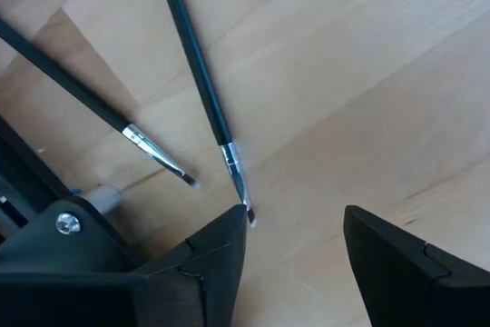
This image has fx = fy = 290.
The silver ferrule at (227,149) on the left side of the tool?
[1] No
[2] Yes

2

Work out how far the gripper fingertips are from the dark handle at (45,64).
[1] 5 in
[2] 7 in

1

Along the approach axis only, how far from the fingertips to the silver ferrule at (227,149)?
[1] 3 in
[2] 2 in
[3] 1 in
[4] 5 in

3

